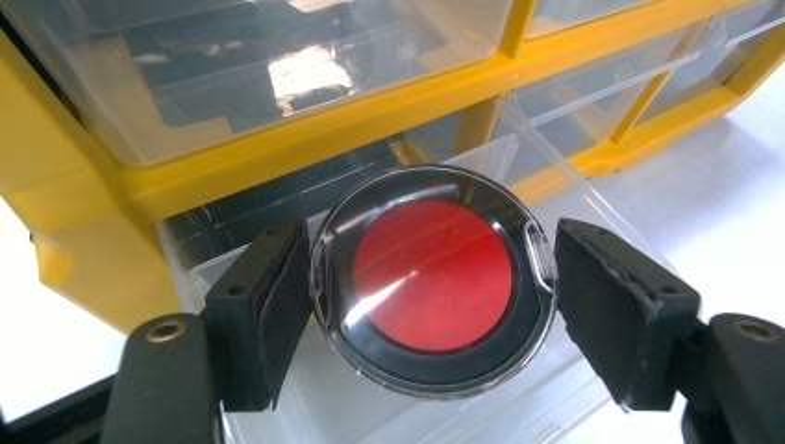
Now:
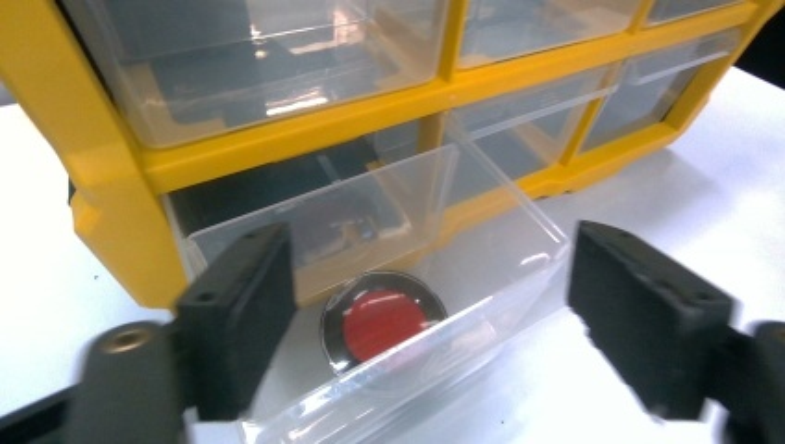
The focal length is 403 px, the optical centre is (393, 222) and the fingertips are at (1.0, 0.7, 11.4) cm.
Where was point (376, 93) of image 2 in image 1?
[424, 76]
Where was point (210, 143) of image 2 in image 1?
[213, 153]
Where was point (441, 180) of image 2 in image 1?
[493, 177]
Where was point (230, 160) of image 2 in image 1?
[241, 172]
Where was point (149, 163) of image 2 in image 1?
[133, 187]
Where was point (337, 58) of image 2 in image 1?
[360, 20]
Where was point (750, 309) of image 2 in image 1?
out of view
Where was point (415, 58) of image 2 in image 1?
[468, 23]
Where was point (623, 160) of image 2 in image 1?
[678, 133]
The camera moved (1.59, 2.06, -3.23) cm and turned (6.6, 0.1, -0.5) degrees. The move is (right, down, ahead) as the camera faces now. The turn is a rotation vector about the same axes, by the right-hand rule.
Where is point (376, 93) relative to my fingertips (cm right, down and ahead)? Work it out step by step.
Same point in image 1: (424, 76)
Lens distortion: small
Without the rotation = (424, 76) rotated by (-6.6, -0.1, 0.5) degrees = (423, 127)
Disparity in x = 423 - 376 = 47 px
Pixels from centre = 423 - 393 = 30 px
Depth = (focal length × move right - pixels from centre × move ahead) / disparity = (403 × 1.59 - 30 × (-3.23)) / 47 = (640.77 - (-96.9)) / 47 = 737.67 / 47 = 15.7 cm
Right of the camera = (x - centre x) × depth / focal length = (376 - 393) × 15.7 / 403 = -0.7 cm
Down from the camera = (y - centre y) × depth / focal length = (93 - 222) × 15.7 / 403 = -5.0 cm
From the fingertips = (right, down, depth) - fingertips = (-0.7, -5.0, 15.7) - (1.0, 0.7, 11.4) = (-1.7, -5.7, 4.3) cm
Between the fingers? no
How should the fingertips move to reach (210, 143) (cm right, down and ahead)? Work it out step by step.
Same point in image 1: (213, 153)
Lens distortion: small
Without the rotation = (213, 153) rotated by (-6.6, -0.1, 0.5) degrees = (215, 198)
Disparity in y = 198 - 143 = 55 px
Pixels from centre = 198 - 222 = -24 px
Depth = (focal length × move down - pixels from centre × move ahead) / disparity = (403 × 2.06 - (-24) × (-3.23)) / 55 = (830.18 - 77.52) / 55 = 752.66 / 55 = 13.7 cm
Right of the camera = (x - centre x) × depth / focal length = (210 - 393) × 13.7 / 403 = -6.2 cm
Down from the camera = (y - centre y) × depth / focal length = (143 - 222) × 13.7 / 403 = -2.7 cm
From the fingertips = (right, down, depth) - fingertips = (-6.2, -2.7, 13.7) - (1.0, 0.7, 11.4) = (-7.2, -3.4, 2.3) cm
Between the fingers? no
